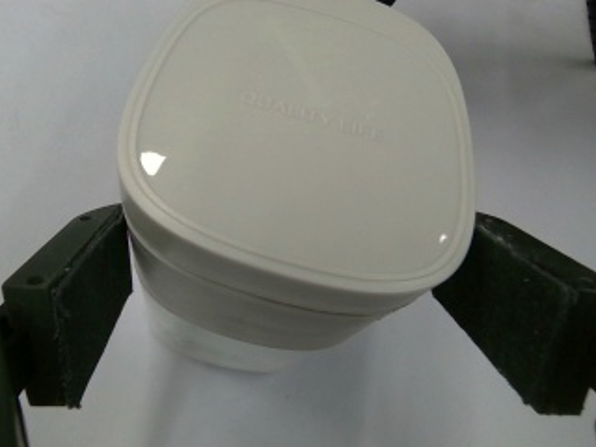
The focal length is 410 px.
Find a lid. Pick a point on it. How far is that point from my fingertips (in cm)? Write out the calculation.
Where the fingertips would meet: at (278, 230), depth ~ 11.2 cm
Lid: at (295, 157), depth ~ 7.8 cm
Forward = object depth - fingertip depth = 7.8 - 11.2 = -3.4 cm
Right of the fingertips ~ 0.0 cm
Down from the fingertips ~ -1.5 cm
Straight-line distance = sqrt(forward**2 + right**2 + down**2) = sqrt((-3.4)**2 + 0.0**2 + (-1.5)**2) = 3.7 cm
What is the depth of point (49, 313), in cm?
6.8
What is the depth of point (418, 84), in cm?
8.8
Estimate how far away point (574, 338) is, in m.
0.07
